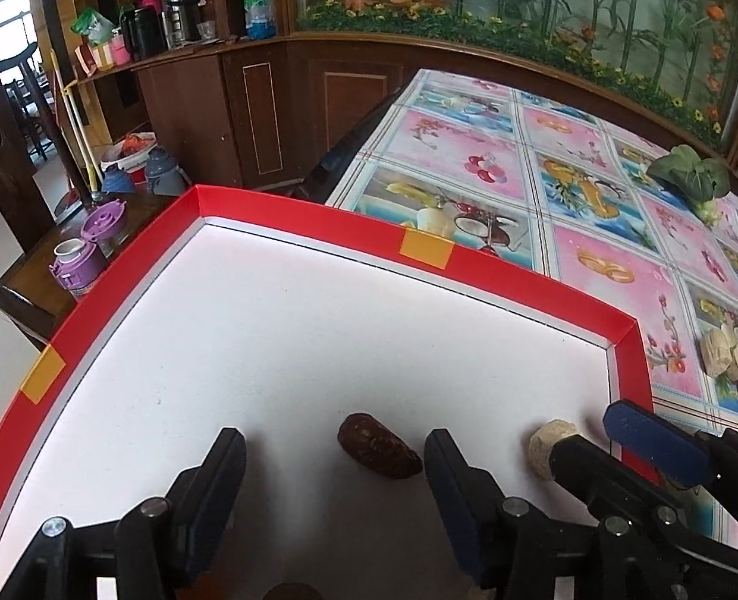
Distance from the red-rimmed tray at (x=482, y=266) to the spot at (x=378, y=454)? Answer in a sentence.
Measured point to point, the spot at (x=378, y=454) and the red-rimmed tray at (x=482, y=266) are 10.4 cm apart.
Say the depth of the spot at (x=378, y=454). Answer in a sentence.
The distance from the camera to the spot at (x=378, y=454) is 11.5 cm.
Depth check: which is nearer the camera, the red-rimmed tray at (x=482, y=266) or point (x=503, y=479)? Answer in a sentence.
Measured from the camera, the closer of the red-rimmed tray at (x=482, y=266) and point (x=503, y=479) is point (x=503, y=479).
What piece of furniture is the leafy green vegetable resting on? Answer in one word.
Table
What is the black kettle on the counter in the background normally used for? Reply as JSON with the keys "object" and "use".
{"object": "kettle", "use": "boiling water"}
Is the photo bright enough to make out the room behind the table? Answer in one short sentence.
Yes, the room behind the table is lit well enough to make out.
